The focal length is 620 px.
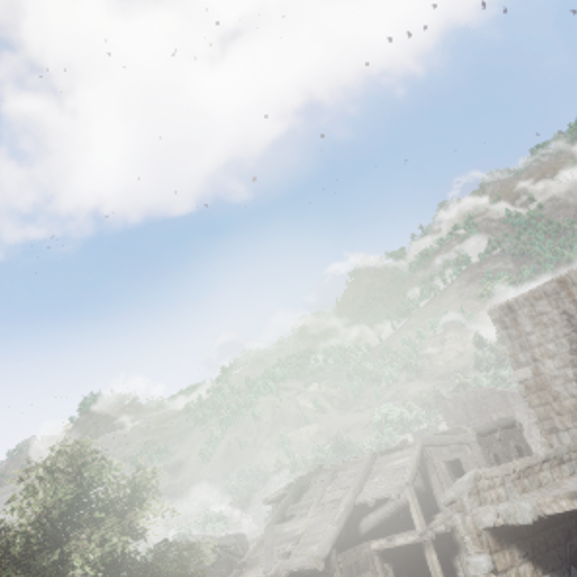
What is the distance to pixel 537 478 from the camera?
1731 cm

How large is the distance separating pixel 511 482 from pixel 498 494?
2.14 feet

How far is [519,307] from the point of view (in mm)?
20641

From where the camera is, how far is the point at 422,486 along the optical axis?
29651mm

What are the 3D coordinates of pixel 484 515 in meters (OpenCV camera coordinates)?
(4.47, 5.09, 15.39)

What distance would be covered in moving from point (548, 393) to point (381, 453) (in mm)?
10348

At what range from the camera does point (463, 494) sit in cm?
1563

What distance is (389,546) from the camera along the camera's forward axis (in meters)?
25.2

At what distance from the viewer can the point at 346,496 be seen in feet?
85.4

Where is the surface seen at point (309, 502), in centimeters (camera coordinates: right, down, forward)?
(81, 897, 2836)

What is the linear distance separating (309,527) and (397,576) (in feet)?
13.1

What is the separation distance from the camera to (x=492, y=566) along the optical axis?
15251 mm

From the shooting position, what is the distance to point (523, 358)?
20.7 meters

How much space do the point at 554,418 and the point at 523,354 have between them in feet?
6.72

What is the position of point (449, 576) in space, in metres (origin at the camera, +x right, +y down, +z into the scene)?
(6.14, 10.87, 26.07)

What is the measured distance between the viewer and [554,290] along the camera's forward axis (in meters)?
19.6

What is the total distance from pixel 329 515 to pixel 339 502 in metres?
0.69

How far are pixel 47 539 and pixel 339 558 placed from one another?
12.3m
